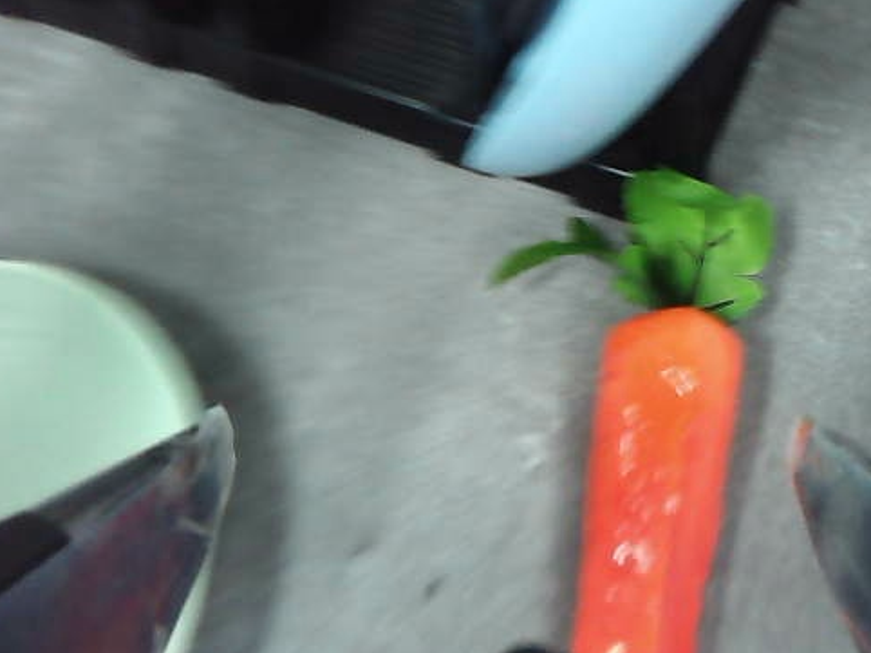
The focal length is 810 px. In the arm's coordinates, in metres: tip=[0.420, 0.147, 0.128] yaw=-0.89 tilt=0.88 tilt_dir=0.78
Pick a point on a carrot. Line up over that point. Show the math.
Carrot: at (673, 360)
Where the gripper would land: (554, 559)
Gap right in the picture ~ 0.033 m
Gap up in the picture ~ 0.040 m
Picture right, in the arm's axes = (cos(yaw), sin(yaw)) = (cos(-0.89), sin(-0.89)) = (0.629, -0.777)
Picture up, in the arm's axes = (-sin(yaw), cos(yaw)) = (0.777, 0.629)
Move = gap right * picture right + gap up * picture up = 0.033 * (0.629, -0.777) + 0.040 * (0.777, 0.629) = (0.052, 0.000) m
Goal = tip + move = (0.420, 0.147) + (0.052, 0.000) = (0.472, 0.147) m
Length of the move = sqrt(0.052**2 + 0.000**2) = 0.052 m
Lined up before the move (within 0.02 m)? 0.052 >= 0.02, so no
